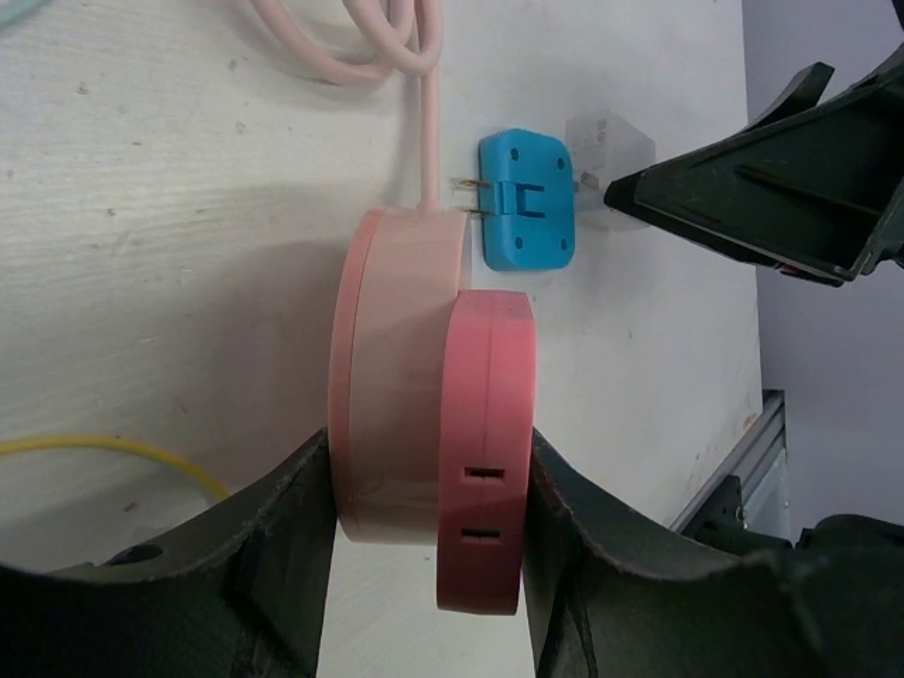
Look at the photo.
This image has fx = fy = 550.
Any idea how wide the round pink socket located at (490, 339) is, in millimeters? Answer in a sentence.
A grasp on the round pink socket located at (490, 339) requires a jaw opening of about 18 millimeters.
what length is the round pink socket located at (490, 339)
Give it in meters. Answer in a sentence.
Measured along its longest side, the round pink socket located at (490, 339) is about 0.071 meters.
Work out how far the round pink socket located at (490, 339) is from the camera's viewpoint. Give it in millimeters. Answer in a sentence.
In this image, the depth of the round pink socket located at (490, 339) is roughly 113 millimeters.
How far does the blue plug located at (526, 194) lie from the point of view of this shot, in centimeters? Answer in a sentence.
Relative to the camera, the blue plug located at (526, 194) sits at a depth of 25.7 centimeters.
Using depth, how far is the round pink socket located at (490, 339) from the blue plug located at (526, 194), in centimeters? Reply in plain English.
Straight-line distance, the round pink socket located at (490, 339) to the blue plug located at (526, 194): 16.2 centimeters.
